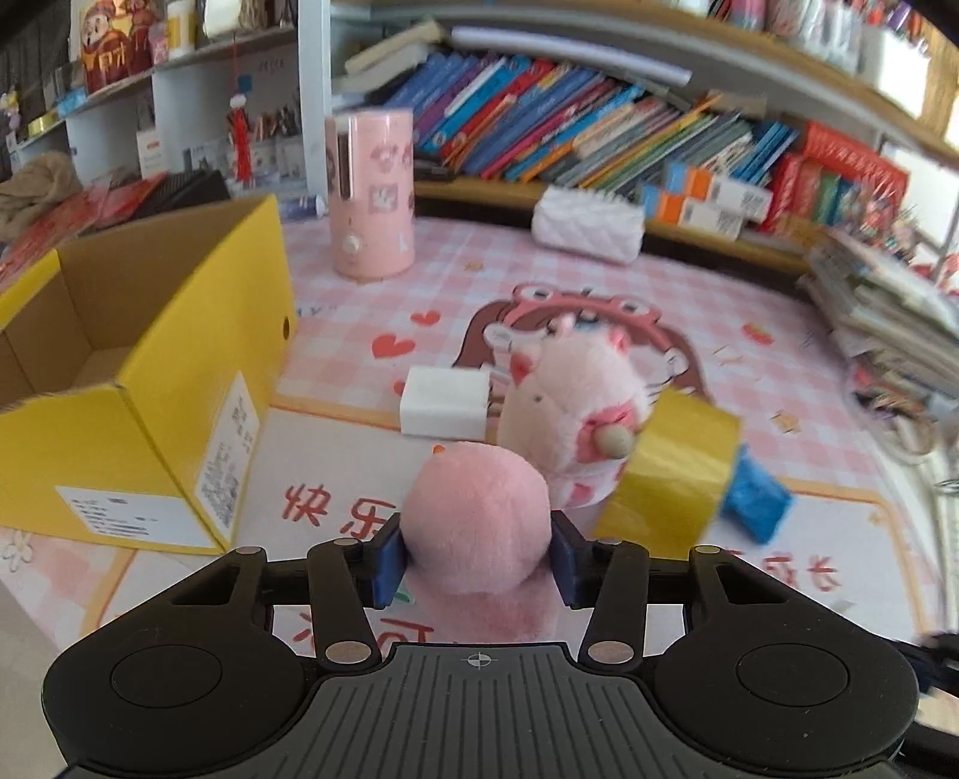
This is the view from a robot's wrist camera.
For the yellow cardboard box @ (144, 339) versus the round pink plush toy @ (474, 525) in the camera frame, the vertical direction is up.
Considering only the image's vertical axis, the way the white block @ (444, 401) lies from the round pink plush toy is up.
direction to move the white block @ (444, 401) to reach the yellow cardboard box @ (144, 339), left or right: left
